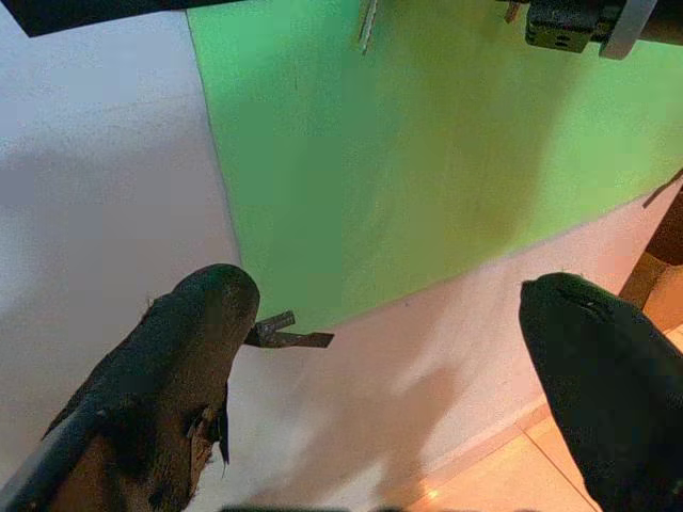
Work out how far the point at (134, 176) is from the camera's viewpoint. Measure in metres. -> 0.217
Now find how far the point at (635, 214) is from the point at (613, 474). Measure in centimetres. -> 59.8
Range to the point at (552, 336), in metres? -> 0.086
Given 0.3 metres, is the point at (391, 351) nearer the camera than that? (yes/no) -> No
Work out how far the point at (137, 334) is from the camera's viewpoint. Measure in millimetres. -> 71
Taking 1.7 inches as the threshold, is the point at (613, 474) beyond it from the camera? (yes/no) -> Yes
